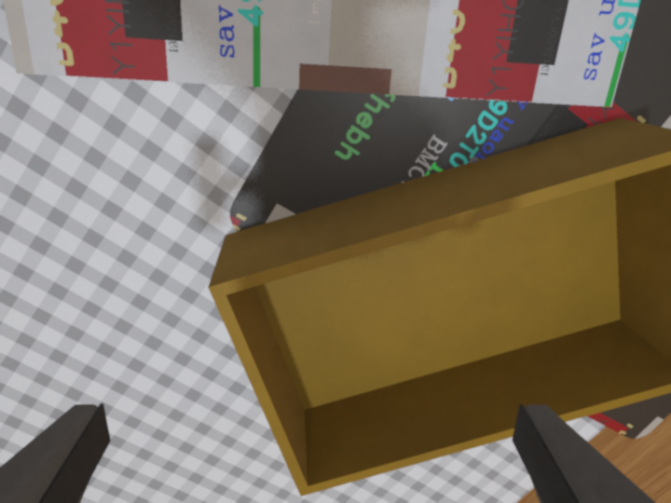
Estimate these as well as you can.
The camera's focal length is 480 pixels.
**What's farther from the viewpoint: the point at column 174, row 53 or the bin @ column 458, row 303?**
The bin @ column 458, row 303 is deeper.

**How much distance separates the camera from the point at column 164, row 169 (mm)?**
The point at column 164, row 169 sits about 249 millimeters away.

**Which sits further from the lens, the point at column 508, row 448 or the point at column 259, row 47?**
The farther one is the point at column 508, row 448.

**which of the point at column 642, row 15 and the point at column 640, row 467 does the camera see from farther away**
The farther one is the point at column 640, row 467.

**Let me know the depth of the point at column 316, row 226. Measure in mm.**
237 millimeters.

**Length of the straight line joining the bin @ column 458, row 303 and the point at column 259, row 47 (mm)?**
Straight line: 181 millimeters.

**Estimate the distance that separates the point at column 316, row 226 and the point at column 174, row 53. Measure in mm.**
Around 105 millimeters.

